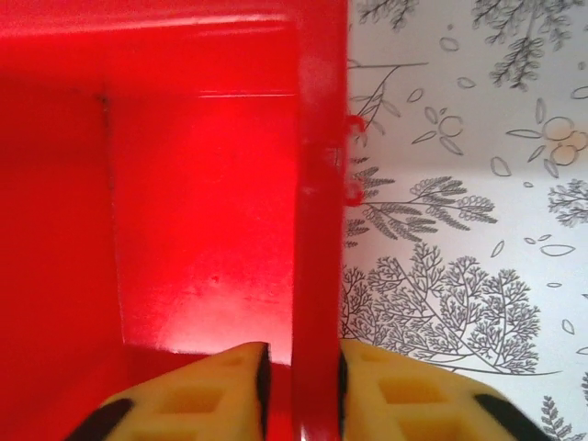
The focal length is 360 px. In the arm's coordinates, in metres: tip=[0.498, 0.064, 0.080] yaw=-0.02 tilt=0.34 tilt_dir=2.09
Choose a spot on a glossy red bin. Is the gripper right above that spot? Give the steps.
Glossy red bin: at (172, 129)
Spot straight below the gripper: (301, 356)
Offset right in the image: about -0.065 m
Offset up in the image: about 0.067 m
Image right, in the arm's axes = (cos(yaw), sin(yaw)) = (cos(-0.02), sin(-0.02)) = (1.000, -0.020)
Image up, in the arm's axes = (-sin(yaw), cos(yaw)) = (0.020, 1.000)
Move = offset right * image right + offset up * image up = -0.065 * (1.000, -0.020) + 0.067 * (0.020, 1.000) = (-0.064, 0.068) m
New position = tip + move = (0.498, 0.064) + (-0.064, 0.068) = (0.434, 0.132) m
Length of the move = sqrt((-0.064)^2 + 0.068^2) = 0.093 m
Lined up (within 0.02 m)? 0.093 >= 0.02, so no
